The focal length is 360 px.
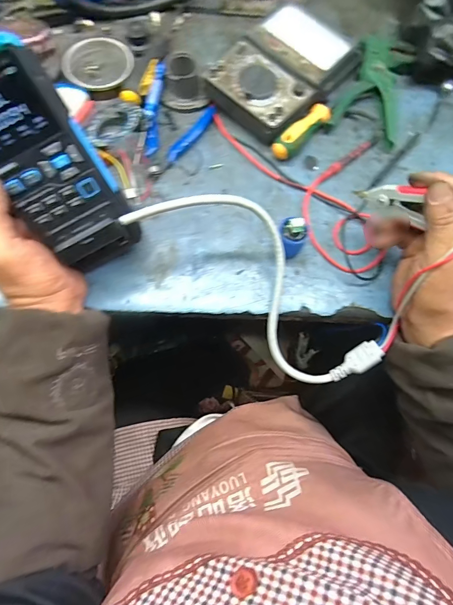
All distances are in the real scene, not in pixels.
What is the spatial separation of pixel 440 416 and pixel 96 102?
505mm

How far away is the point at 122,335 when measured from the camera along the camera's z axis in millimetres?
1101

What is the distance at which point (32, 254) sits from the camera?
294 mm

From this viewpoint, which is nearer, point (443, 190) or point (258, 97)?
point (443, 190)

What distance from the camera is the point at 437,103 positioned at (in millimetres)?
469

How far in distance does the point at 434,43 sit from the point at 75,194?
449 mm

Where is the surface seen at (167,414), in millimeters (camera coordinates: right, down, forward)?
(-166, 315, 1023)

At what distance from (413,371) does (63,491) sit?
318mm

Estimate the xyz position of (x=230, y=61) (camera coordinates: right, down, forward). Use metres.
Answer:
(0.005, -0.285, 0.430)

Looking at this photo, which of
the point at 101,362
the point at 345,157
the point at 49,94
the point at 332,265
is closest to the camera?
the point at 49,94

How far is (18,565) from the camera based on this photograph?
26.1 centimetres

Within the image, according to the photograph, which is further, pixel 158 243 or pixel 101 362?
pixel 158 243

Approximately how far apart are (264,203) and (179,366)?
72.6 cm

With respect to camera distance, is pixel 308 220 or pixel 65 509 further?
pixel 308 220

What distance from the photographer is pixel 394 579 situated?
203 mm

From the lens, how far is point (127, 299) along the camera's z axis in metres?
0.38

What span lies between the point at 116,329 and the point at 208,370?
11.89 inches

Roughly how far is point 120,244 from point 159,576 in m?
0.27

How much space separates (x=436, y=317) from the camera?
31.8 centimetres

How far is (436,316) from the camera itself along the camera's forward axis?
317 mm

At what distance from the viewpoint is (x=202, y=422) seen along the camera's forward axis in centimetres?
51.1

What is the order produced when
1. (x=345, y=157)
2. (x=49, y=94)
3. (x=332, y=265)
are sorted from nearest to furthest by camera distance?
(x=49, y=94) → (x=332, y=265) → (x=345, y=157)

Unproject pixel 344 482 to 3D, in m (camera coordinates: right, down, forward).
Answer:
(0.099, 0.151, 0.306)
